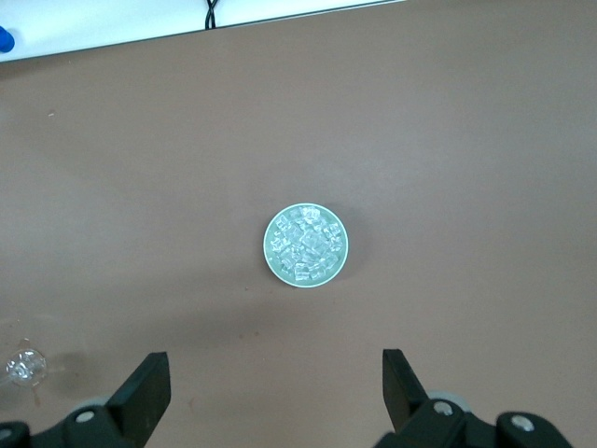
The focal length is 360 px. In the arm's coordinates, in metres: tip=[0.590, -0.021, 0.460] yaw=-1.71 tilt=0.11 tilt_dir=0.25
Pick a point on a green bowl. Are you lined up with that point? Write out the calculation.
Green bowl: pixel (305, 242)
Where the gripper would land: (302, 259)
Error right in the image ≈ 0.004 m
Error up in the image ≈ 0.028 m
Image right, in the arm's axes = (cos(yaw), sin(yaw)) = (cos(-1.71), sin(-1.71)) = (-0.139, -0.990)
Image up, in the arm's axes = (-sin(yaw), cos(yaw)) = (0.990, -0.139)
Move = error right * image right + error up * image up = 0.004 * (-0.139, -0.990) + 0.028 * (0.990, -0.139) = (0.027, -0.008) m
Goal = tip + move = (0.590, -0.021) + (0.027, -0.008) = (0.617, -0.029) m
Distance to move = sqrt(0.027^2 + (-0.008)^2) = 0.028 m
Lined up (within 0.02 m)? 0.028 >= 0.02, so no
